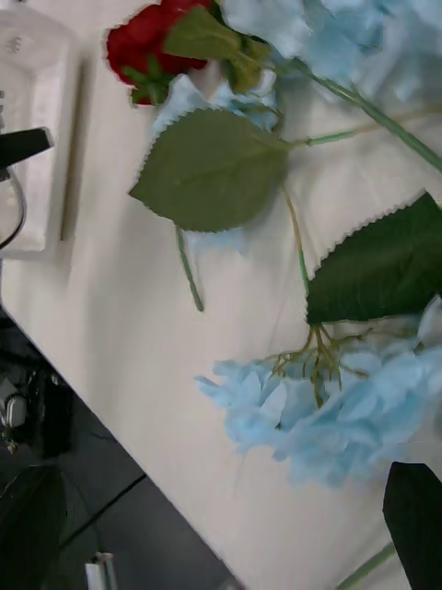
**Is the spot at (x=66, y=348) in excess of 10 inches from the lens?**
yes

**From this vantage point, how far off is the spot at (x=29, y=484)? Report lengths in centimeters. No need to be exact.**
9 centimeters

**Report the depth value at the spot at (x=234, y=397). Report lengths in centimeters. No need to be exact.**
24 centimeters

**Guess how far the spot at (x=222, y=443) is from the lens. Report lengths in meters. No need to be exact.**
0.35 meters

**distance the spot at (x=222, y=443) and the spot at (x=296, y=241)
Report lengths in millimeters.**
205 millimeters

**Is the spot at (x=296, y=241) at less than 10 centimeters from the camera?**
no

